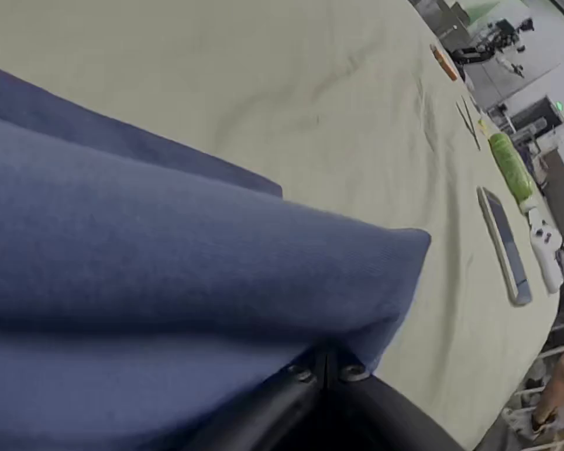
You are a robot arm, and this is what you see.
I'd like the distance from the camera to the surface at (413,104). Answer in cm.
Somewhere near 33.6 centimetres.

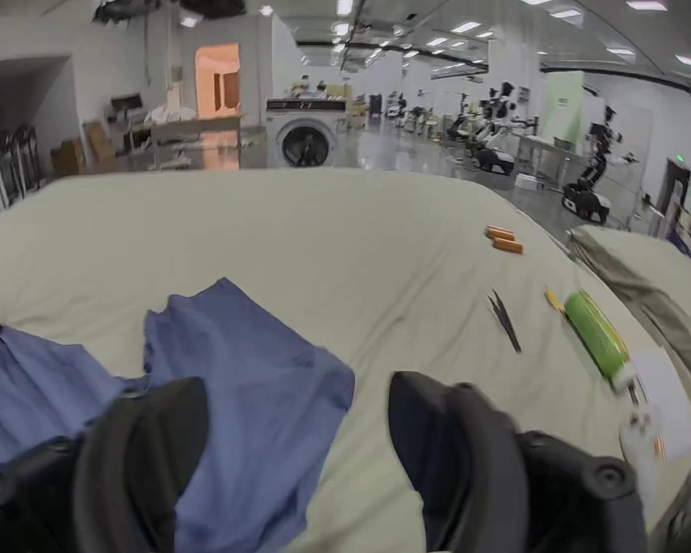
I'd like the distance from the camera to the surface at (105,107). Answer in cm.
Somewhere near 355.6 centimetres.

